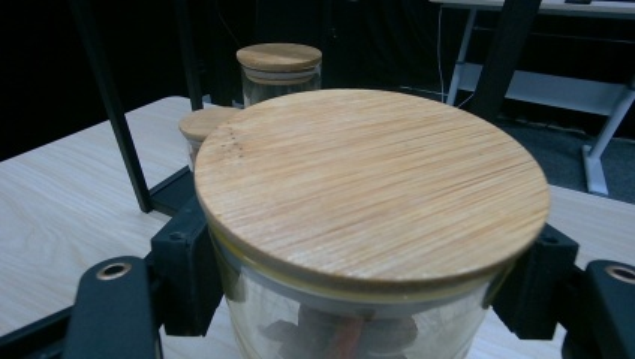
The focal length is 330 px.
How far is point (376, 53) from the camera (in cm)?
216.5
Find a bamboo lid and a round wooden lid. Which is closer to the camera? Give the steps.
Bamboo lid: pixel (271, 57), depth ≈ 24.1 cm
Round wooden lid: pixel (373, 196), depth ≈ 6.0 cm
Comparison: 6.0 < 24.1
Closer: round wooden lid
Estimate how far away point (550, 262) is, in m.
0.066
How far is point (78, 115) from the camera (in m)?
1.126
